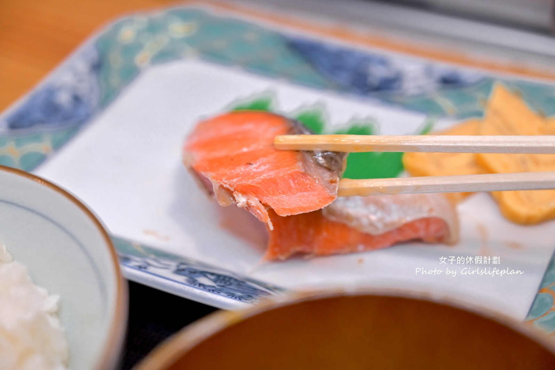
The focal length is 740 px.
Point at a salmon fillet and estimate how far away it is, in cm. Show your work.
Location: (363, 225)
Endpoints: (268, 240), (455, 213)
Size in pixels = √((455 - 268)² + (240 - 213)²) = 189 px
Physical size ≈ 6.8 cm
Depth = focal length · physical size / size in pixels = 740 · 6.8 / 189 = 26.6 cm
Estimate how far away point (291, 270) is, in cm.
26.4
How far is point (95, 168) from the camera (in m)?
0.295
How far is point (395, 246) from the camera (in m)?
0.272
